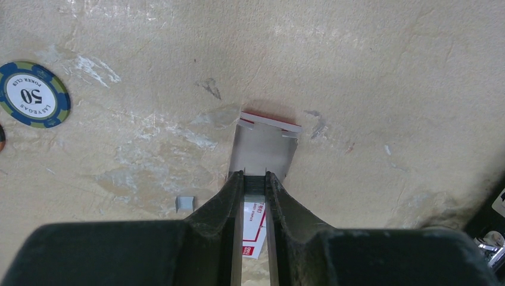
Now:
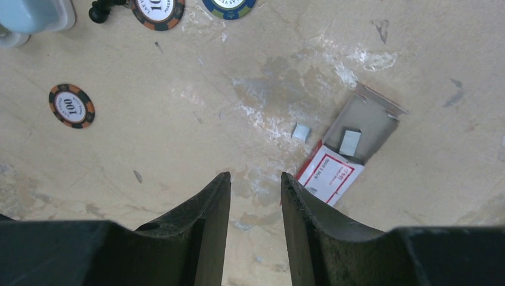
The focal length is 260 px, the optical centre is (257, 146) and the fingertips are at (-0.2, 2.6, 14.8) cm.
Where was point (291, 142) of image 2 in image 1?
[181, 214]
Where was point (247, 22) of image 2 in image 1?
[74, 122]
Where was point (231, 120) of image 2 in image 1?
[114, 212]
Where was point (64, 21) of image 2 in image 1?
out of view
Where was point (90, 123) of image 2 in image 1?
out of view
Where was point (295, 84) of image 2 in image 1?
[154, 163]
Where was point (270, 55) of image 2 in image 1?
[115, 145]
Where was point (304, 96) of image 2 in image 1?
[170, 171]
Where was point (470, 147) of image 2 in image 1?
[358, 165]
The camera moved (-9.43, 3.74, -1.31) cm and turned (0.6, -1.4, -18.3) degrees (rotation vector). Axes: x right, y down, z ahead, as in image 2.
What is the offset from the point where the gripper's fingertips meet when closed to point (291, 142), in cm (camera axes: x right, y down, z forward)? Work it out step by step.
Same point in image 1: (181, 214)
Lens distortion: small
Corrected for the turn = (181, 214) rotated by (-0.6, 1.4, 18.3) degrees = (170, 190)
Parallax in x = 170 - 291 = -121 px
Pixels from centre = 170 - 257 = -87 px
Depth = (focal length * move right - pixels from centre * move ahead) / parallax = (260 * (-9.43) - (-87) * (-1.31)) / (-121) = (-2451.8 - 113.97) / (-121) = -2565.77 / (-121) = 21.2 cm
Right of the camera = (x - centre x) * depth / focal length = (291 - 257) * 21.2 / 260 = 2.8 cm
Down from the camera = (y - centre y) * depth / focal length = (142 - 146) * 21.2 / 260 = -0.3 cm
From the fingertips = (right, down, depth) - fingertips = (2.8, -0.3, 21.2) - (-0.2, 2.6, 14.8) = (3.0, -2.9, 6.4) cm
Would closing now pinch that exact spot? no
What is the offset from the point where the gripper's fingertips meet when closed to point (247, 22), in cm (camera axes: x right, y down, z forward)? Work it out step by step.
Same point in image 1: (74, 122)
Lens distortion: small
Corrected for the turn = (74, 122) rotated by (-0.6, 1.4, 18.3) degrees = (100, 71)
Parallax in x = 100 - 247 = -147 px
Pixels from centre = 100 - 257 = -157 px
Depth = (focal length * move right - pixels from centre * move ahead) / parallax = (260 * (-9.43) - (-157) * (-1.31)) / (-147) = (-2451.8 - 205.67) / (-147) = -2657.47 / (-147) = 18.1 cm
Right of the camera = (x - centre x) * depth / focal length = (247 - 257) * 18.1 / 260 = -0.7 cm
Down from the camera = (y - centre y) * depth / focal length = (22 - 146) * 18.1 / 260 = -8.6 cm
From the fingertips = (right, down, depth) - fingertips = (-0.7, -8.6, 18.1) - (-0.2, 2.6, 14.8) = (-0.5, -11.2, 3.3) cm
Would closing now pinch that exact spot? no
